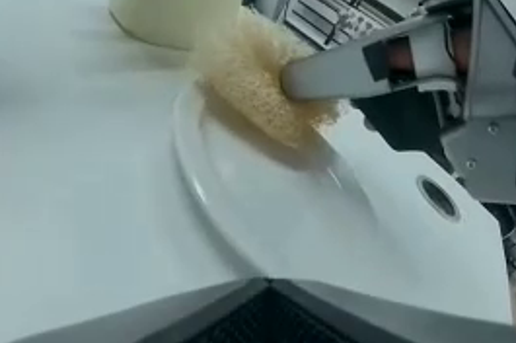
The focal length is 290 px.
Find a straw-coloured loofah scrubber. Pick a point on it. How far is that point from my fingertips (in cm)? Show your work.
Where the fingertips would meet: at (282, 267), depth ≈ 11.0 cm
Straw-coloured loofah scrubber: at (242, 59), depth ≈ 18.6 cm
Ahead = object depth - fingertip depth = 18.6 - 11.0 = 7.6 cm
Right of the fingertips ≈ -2.1 cm
Down from the fingertips ≈ -10.0 cm
Total distance = sqrt(ahead^2 + right^2 + down^2) = sqrt(7.6^2 + (-2.1)^2 + (-10.0)^2) = 12.7 cm
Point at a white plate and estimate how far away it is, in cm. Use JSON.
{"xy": [296, 215], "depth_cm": 15.9}
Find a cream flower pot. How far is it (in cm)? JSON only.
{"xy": [168, 0], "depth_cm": 22.3}
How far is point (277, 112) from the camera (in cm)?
18.7
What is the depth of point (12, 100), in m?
0.125
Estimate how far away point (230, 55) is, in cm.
18.4
